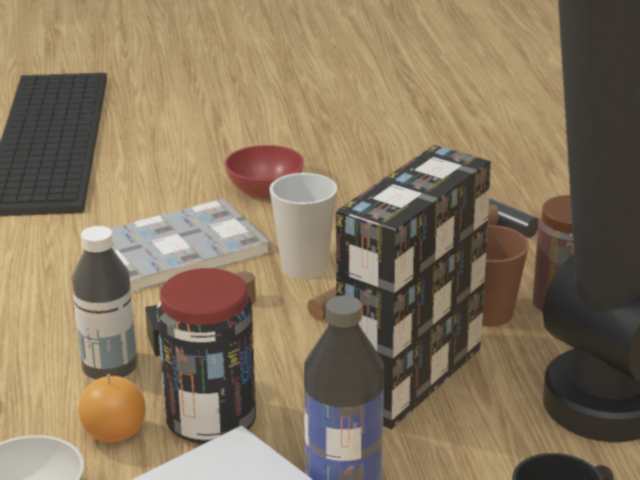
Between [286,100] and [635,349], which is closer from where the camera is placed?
[635,349]

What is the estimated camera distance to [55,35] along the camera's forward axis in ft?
7.584

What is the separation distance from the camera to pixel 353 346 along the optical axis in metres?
1.190

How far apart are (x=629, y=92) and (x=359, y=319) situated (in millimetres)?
294

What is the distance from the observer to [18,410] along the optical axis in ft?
4.603

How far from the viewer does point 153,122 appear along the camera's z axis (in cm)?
200.6

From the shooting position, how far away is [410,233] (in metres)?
1.284

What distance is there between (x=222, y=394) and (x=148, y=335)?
0.719ft

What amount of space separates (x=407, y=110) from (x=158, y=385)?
746mm

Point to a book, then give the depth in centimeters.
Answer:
(185, 242), 166.7 centimeters

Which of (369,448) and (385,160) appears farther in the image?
(385,160)

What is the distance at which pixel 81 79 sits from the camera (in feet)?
6.901

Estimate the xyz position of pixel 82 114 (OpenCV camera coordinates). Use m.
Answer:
(-0.338, -0.179, 1.991)

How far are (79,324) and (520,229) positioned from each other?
0.565 metres

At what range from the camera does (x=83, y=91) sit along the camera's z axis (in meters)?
2.066

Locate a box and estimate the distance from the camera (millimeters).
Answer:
(418, 270), 1318 millimeters

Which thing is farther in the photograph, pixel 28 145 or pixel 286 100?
pixel 286 100

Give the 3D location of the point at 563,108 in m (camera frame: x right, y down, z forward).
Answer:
(0.354, -0.191, 2.037)

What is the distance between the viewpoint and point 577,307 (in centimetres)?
132.1
